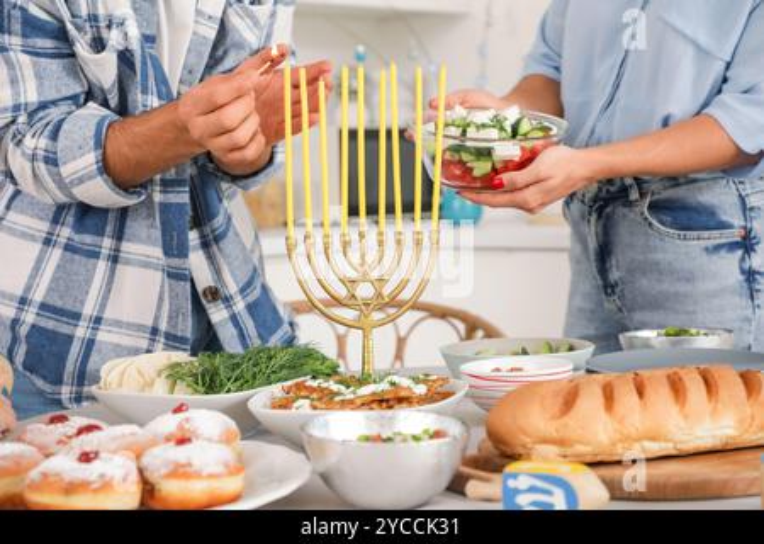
> Sanity check: how long is the bowl of vegetables located at x=204, y=381 really? (Unit: m)
0.24
> How long is it, the white ceramic bowl located at x=301, y=417? (Unit: m)
0.19
> Determine the length of the yellow candle located at x=289, y=147. (Unit: m)
0.17
